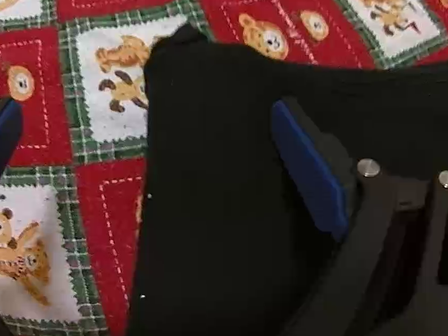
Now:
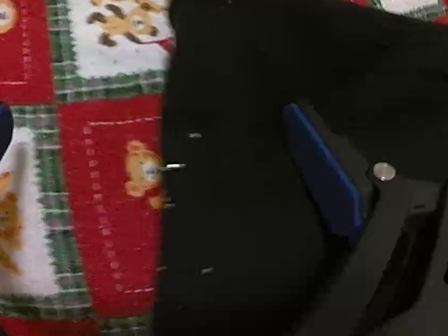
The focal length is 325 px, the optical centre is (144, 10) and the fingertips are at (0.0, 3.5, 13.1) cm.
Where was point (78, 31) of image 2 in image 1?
[91, 98]
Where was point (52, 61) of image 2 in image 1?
[69, 126]
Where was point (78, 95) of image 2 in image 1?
[93, 157]
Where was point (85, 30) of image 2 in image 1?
[97, 97]
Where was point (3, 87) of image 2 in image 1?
[28, 150]
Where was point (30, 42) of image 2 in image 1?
[49, 109]
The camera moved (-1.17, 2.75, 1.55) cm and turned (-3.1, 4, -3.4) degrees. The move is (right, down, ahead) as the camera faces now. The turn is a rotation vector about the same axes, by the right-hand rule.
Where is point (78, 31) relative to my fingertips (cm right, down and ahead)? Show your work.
Match in image 1: (91, 98)
Lens distortion: small
Corrected for the turn = (91, 98) rotated by (3.1, -4, 3.4) degrees = (64, 77)
Shift in y = 77 − 31 = 46 px
Pixels from centre = 77 − 10 = 67 px
Depth = (focal length × move down − pixels from centre × move ahead) ÷ shift = (325 × 2.75 − 67 × 1.55) ÷ 46 = (893.75 − 103.85) ÷ 46 = 789.9 ÷ 46 = 17.2 cm
Right of the camera = (x − centre x) × depth ÷ focal length = (78 − 144) × 17.2 ÷ 325 = -3.5 cm
Down from the camera = (y − centre y) × depth ÷ focal length = (31 − 10) × 17.2 ÷ 325 = 1.1 cm
From the fingertips = (right, down, depth) − fingertips = (-3.5, 1.1, 17.2) − (0.0, 3.5, 13.1) = (-3.5, -2.4, 4.1) cm
Would closing now pinch that exact spot? no
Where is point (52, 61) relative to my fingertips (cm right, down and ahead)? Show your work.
Match in image 1: (69, 126)
Lens distortion: too large to triangulate
Depth ≈ 15.1 cm
Right of the camera ≈ -4.5 cm
Down from the camera ≈ 2.4 cm
From the fingertips = (right, down, depth) − fingertips = (-4.5, 2.4, 15.1) − (0.0, 3.5, 13.1) = (-4.5, -1.1, 2.0) cm
Would closing now pinch that exact spot? no
